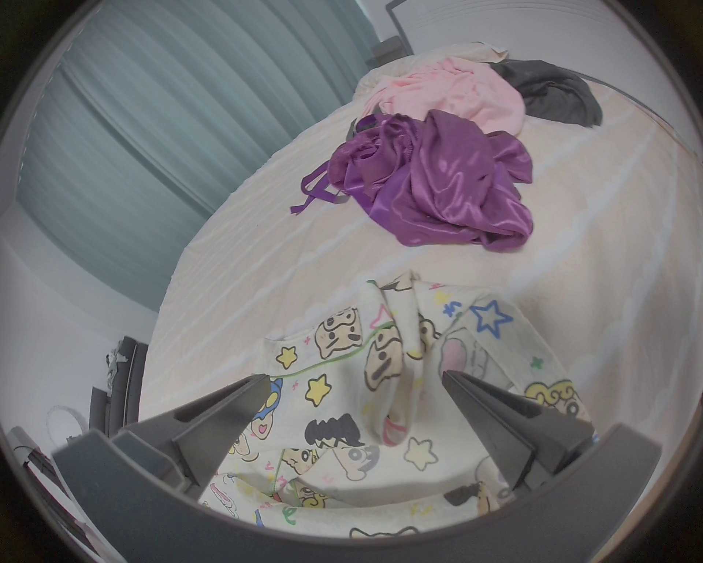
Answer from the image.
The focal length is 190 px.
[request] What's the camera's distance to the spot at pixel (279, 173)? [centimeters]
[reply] About 55.6 cm.
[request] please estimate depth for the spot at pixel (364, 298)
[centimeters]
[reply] About 14.5 cm.
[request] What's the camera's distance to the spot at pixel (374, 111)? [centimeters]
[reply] About 29.2 cm.
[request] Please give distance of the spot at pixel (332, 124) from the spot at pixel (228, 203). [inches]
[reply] About 25.2 in.
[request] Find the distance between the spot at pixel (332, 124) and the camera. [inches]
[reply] About 23.1 in.
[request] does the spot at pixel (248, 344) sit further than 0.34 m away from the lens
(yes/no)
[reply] No.
